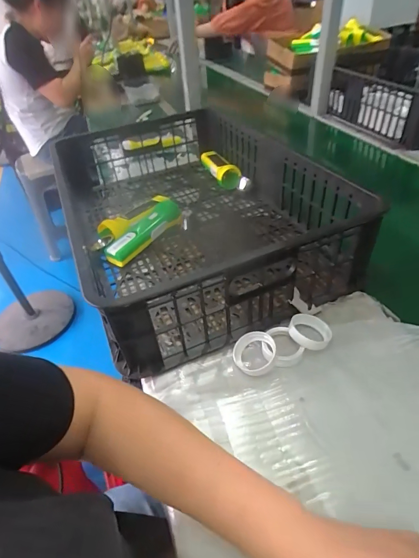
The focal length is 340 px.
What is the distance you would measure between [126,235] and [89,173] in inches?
14.16

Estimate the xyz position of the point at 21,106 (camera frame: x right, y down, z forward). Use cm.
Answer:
(-79.1, -72.5, 142.6)

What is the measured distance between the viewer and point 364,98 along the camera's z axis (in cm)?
108.2

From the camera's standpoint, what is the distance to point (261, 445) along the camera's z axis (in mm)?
350

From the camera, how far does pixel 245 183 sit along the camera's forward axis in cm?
73.9

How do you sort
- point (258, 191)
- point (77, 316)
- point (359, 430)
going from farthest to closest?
point (77, 316)
point (258, 191)
point (359, 430)

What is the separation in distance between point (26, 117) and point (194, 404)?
5.149 ft

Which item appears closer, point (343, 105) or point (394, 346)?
point (394, 346)

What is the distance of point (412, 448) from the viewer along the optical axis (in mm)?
339

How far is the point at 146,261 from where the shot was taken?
0.59m

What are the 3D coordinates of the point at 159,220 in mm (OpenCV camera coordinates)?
(-90, -106, 616)

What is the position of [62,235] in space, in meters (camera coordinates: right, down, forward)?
(-0.816, -0.240, 1.888)

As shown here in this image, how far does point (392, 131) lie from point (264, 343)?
86.5 cm

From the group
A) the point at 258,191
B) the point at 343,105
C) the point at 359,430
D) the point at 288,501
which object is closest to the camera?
the point at 288,501

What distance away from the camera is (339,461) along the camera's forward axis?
33.5cm

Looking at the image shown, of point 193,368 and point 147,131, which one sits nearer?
point 193,368

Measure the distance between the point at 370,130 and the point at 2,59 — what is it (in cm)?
136.7

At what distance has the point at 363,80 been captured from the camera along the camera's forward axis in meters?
1.01

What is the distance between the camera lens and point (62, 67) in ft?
6.41

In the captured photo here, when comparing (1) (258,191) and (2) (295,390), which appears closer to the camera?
(2) (295,390)

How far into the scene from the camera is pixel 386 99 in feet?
3.17

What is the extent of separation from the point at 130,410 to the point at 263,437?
5.75 inches

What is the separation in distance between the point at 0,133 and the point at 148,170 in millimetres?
1737
